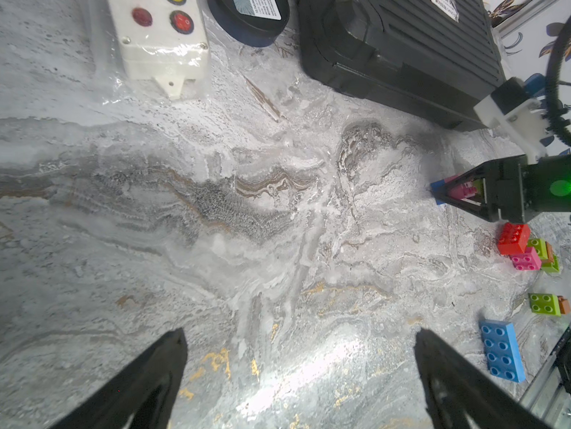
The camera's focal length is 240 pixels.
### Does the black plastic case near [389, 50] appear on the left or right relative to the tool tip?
Right.

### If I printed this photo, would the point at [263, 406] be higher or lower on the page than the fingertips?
Lower.

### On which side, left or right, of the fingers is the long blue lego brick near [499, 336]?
Right.

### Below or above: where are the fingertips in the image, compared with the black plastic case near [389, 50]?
Below.

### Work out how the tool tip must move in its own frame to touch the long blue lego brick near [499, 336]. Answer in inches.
Right by 10.2 inches, down by 7.8 inches and forward by 6.0 inches.

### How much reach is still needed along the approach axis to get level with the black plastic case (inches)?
Roughly 8.6 inches.

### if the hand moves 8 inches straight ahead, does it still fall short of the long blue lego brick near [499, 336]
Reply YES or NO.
NO.

